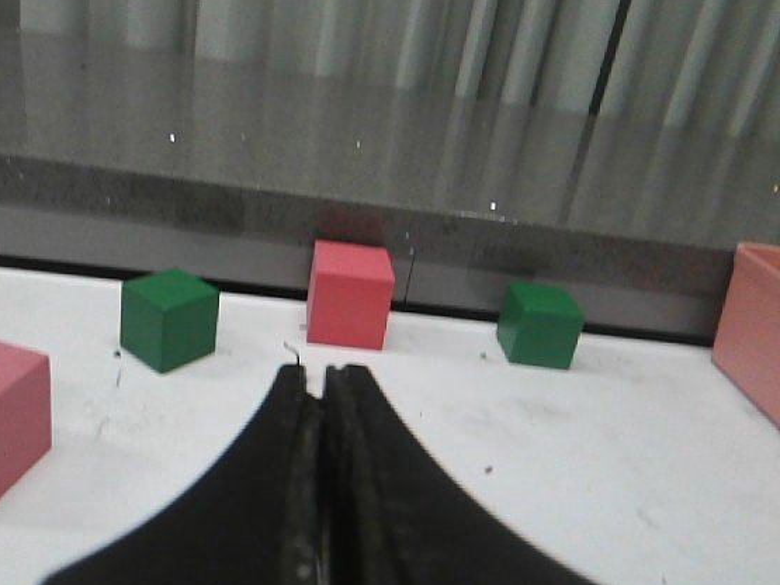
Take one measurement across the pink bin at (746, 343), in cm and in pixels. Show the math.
Physical size ~ 12.1 cm
Edges: (746, 243), (746, 394)
Apparent size = 394 - 243 = 151 px
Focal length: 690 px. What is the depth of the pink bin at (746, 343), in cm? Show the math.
Distance from the camera = focal length * physical size / apparent size = 690 * 12.1 / 151 = 55.3 cm
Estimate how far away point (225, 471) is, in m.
0.079
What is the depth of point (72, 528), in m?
0.337
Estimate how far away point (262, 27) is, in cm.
116.6
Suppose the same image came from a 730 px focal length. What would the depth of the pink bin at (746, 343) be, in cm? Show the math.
Distance from the camera = focal length * physical size / apparent size = 730 * 12.1 / 151 = 58.5 cm
